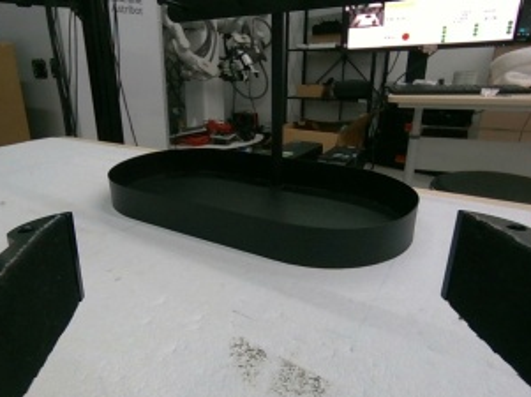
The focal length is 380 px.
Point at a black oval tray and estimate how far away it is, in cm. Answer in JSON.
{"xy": [270, 207], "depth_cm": 36.2}
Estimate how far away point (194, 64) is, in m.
2.96
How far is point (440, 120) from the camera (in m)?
2.15
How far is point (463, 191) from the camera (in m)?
0.94
